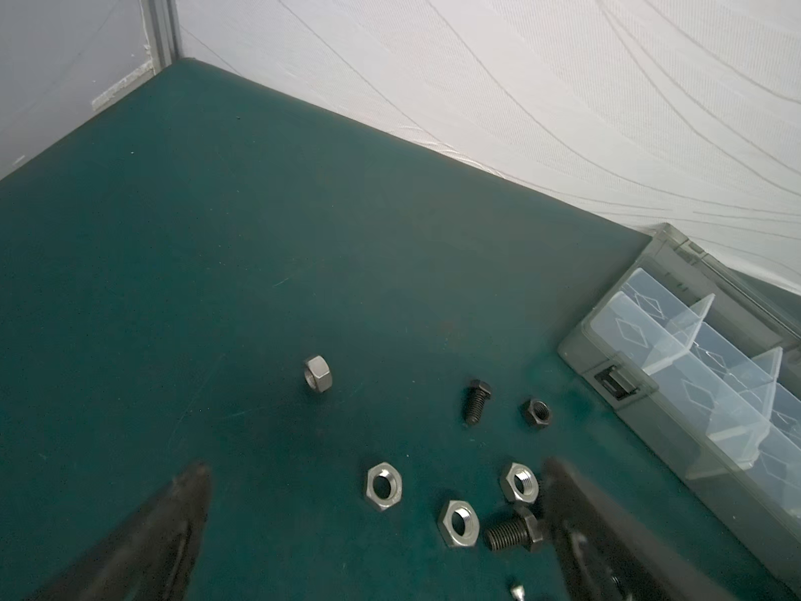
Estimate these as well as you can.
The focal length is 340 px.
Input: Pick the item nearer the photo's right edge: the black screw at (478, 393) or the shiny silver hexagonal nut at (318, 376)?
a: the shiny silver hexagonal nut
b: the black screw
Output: b: the black screw
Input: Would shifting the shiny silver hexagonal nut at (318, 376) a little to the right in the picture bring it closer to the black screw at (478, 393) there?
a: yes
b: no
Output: a: yes
